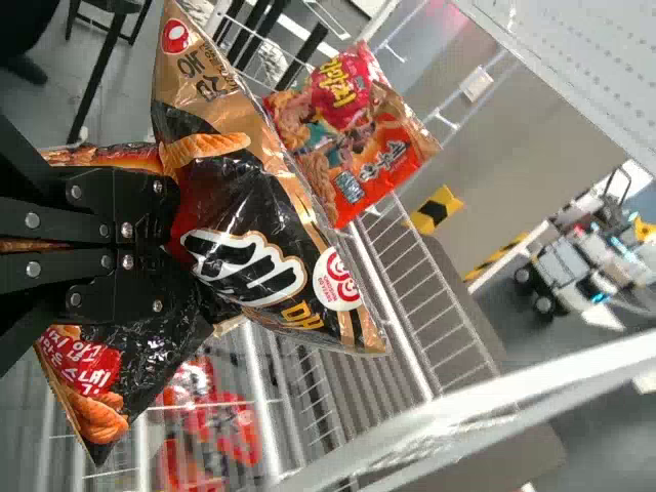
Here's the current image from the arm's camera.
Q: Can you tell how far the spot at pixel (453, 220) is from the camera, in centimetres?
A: 187.6
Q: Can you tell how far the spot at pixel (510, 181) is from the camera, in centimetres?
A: 176.8
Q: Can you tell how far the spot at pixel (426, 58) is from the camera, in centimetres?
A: 202.4
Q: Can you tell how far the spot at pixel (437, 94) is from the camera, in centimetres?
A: 192.8
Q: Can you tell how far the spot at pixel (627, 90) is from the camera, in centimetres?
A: 41.8
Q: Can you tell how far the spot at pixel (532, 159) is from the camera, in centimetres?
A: 168.7
